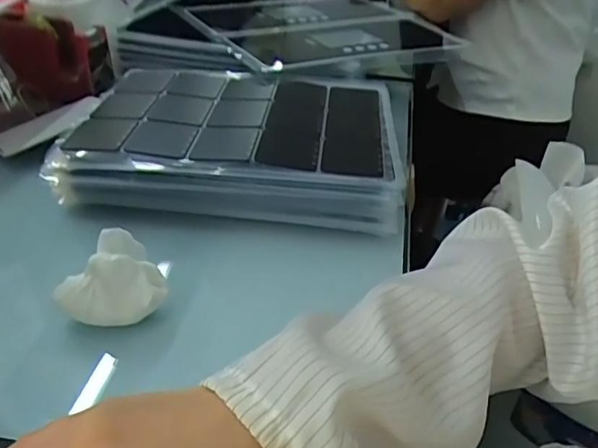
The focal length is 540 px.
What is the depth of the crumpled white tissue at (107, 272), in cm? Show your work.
Opposite edges: (140, 242), (77, 321)
Real size ≈ 6.4 cm
Size in pixels = √((140 - 77)² + (321 - 242)²) = 101 px
Distance from the camera = focal length · real size / size in pixels = 540 · 6.4 / 101 = 34.2 cm
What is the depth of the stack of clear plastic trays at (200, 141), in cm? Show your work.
Opposite edges: (50, 148), (406, 183)
Real size ≈ 34.1 cm
Size in pixels = √((406 - 50)² + (183 - 148)²) = 358 px
Distance from the camera = focal length · real size / size in pixels = 540 · 34.1 / 358 = 51.4 cm
